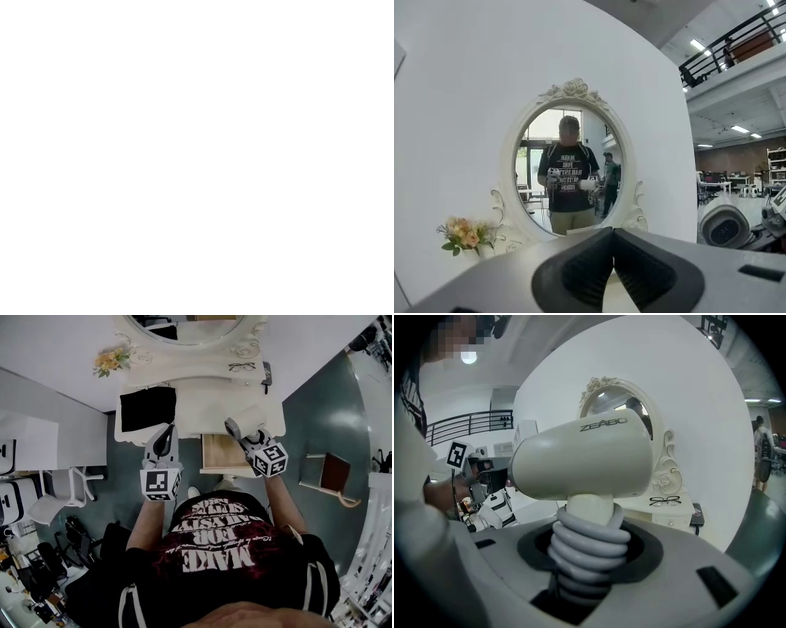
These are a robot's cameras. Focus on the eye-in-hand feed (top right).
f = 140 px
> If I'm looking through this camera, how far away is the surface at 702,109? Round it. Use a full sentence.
Relative to the camera, the surface at 702,109 sits at a depth of 241 centimetres.
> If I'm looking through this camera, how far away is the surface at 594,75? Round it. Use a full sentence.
Relative to the camera, the surface at 594,75 sits at a depth of 61 centimetres.
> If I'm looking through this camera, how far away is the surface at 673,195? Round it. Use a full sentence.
Relative to the camera, the surface at 673,195 sits at a depth of 68 centimetres.
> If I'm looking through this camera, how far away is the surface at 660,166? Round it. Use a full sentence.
Relative to the camera, the surface at 660,166 sits at a depth of 67 centimetres.
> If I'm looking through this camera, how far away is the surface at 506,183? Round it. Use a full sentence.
Relative to the camera, the surface at 506,183 sits at a depth of 47 centimetres.
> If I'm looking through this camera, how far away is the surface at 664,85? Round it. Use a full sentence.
Relative to the camera, the surface at 664,85 sits at a depth of 78 centimetres.
